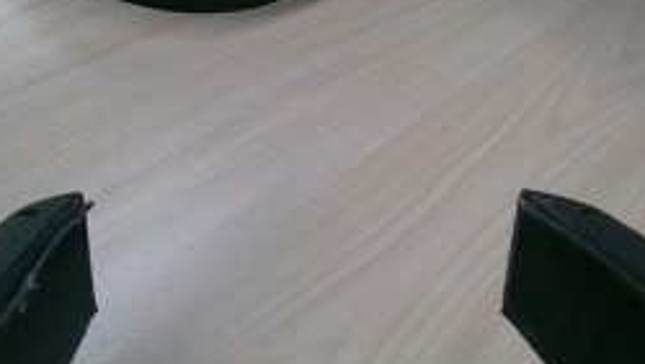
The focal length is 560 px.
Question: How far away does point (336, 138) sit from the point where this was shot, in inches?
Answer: Its depth is about 7.9 inches.

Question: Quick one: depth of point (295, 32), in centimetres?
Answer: 22.3 centimetres, roughly.

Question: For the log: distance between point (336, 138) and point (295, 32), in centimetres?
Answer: Roughly 5.1 centimetres.

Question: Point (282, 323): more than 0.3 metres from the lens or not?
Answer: no

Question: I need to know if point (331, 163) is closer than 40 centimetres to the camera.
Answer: yes

